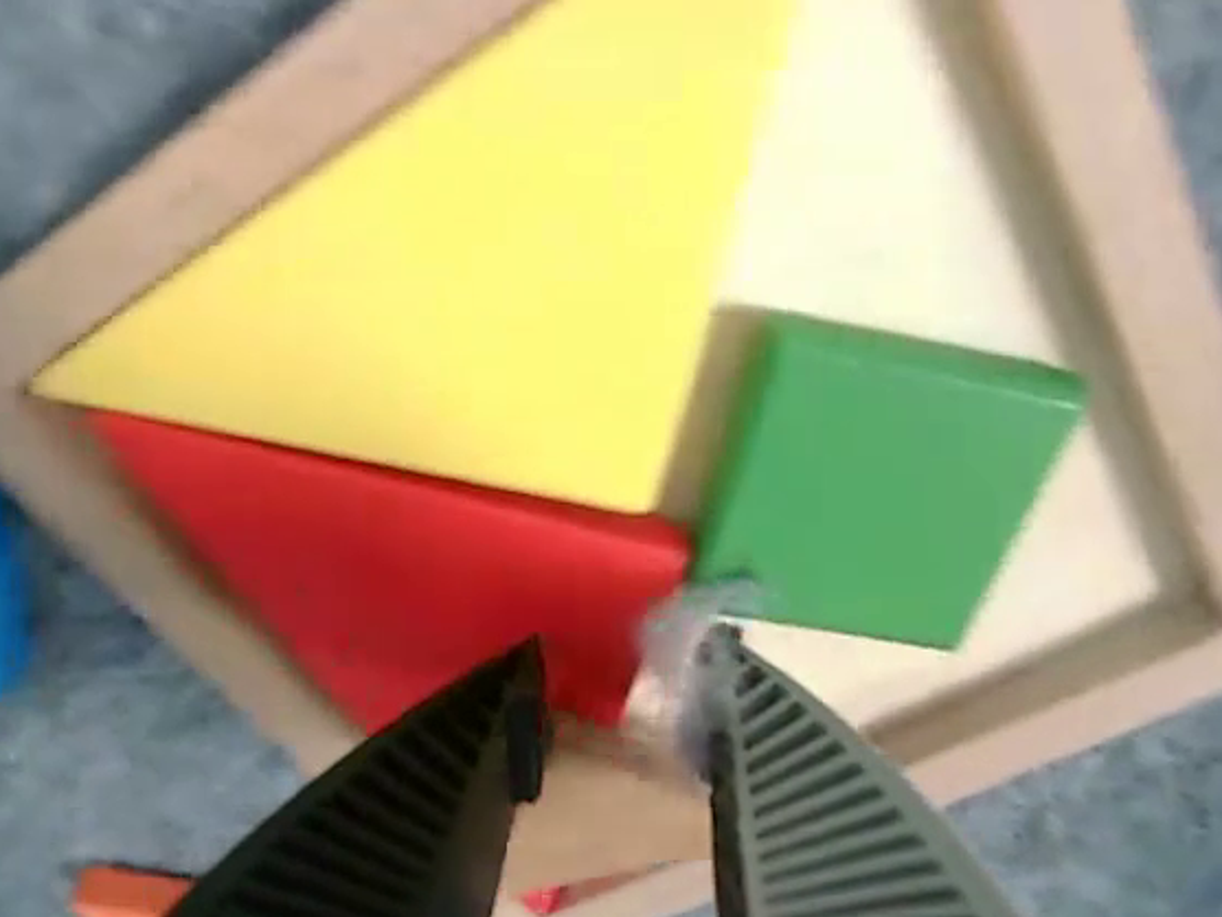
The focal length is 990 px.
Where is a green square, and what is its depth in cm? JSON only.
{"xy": [872, 472], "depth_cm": 11.0}
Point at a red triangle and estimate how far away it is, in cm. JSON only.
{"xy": [378, 571], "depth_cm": 11.9}
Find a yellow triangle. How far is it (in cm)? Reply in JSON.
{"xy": [466, 284], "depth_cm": 10.1}
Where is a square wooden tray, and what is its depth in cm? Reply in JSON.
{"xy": [1084, 218], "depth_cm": 9.8}
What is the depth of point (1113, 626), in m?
0.131
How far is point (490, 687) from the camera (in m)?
0.119
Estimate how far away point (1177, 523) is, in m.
0.121
